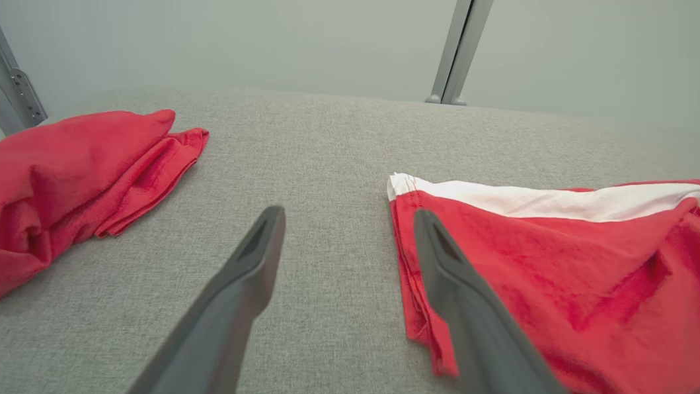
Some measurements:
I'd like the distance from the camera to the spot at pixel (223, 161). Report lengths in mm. Somewhere near 290 mm.
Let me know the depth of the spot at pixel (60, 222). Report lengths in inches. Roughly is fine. Estimated at 8 in.
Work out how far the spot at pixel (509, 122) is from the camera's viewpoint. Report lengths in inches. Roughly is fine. About 17 in from the camera.
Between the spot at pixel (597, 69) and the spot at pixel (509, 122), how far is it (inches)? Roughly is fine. Somewhere around 23 in.
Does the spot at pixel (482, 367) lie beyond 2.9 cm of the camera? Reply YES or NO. YES.
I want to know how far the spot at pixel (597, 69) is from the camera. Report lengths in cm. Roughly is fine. Roughly 79 cm from the viewpoint.
